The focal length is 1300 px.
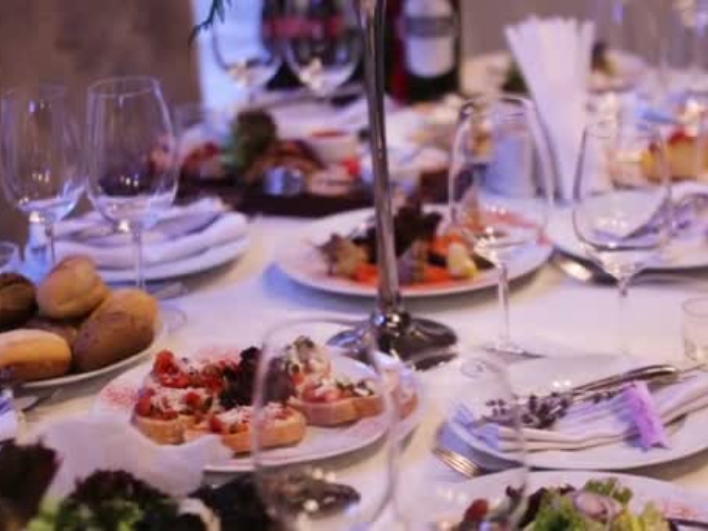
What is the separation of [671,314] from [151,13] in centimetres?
145

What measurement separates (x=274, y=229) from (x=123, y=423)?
3.02 feet

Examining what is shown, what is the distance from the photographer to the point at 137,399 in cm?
119

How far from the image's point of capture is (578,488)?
3.38 feet

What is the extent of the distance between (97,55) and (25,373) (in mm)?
1329

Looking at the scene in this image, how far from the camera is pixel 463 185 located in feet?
4.56

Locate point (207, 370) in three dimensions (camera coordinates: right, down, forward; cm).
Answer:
(-14, 10, 120)

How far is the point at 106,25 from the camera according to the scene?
248 cm

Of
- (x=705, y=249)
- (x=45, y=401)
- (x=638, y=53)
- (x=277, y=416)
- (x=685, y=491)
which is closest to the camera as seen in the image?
(x=277, y=416)

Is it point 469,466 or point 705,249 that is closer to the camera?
point 469,466

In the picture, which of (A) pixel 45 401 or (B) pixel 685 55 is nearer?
(A) pixel 45 401

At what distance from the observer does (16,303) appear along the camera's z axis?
4.40ft

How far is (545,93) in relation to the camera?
188cm

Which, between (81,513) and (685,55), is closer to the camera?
(81,513)

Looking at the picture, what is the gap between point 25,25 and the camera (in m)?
2.30

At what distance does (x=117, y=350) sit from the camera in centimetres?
130

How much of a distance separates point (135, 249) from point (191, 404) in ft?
1.41

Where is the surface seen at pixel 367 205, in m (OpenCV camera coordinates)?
(0.02, -0.09, 1.88)

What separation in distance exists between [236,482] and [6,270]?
2.09 ft

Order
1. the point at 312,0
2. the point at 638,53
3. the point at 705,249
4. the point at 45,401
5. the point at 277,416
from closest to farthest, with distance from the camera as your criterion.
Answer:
the point at 277,416
the point at 45,401
the point at 705,249
the point at 312,0
the point at 638,53

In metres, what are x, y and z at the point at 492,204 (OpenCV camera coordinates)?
(0.15, -0.07, 1.40)

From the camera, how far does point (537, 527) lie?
93 centimetres

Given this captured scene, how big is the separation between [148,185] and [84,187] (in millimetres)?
75
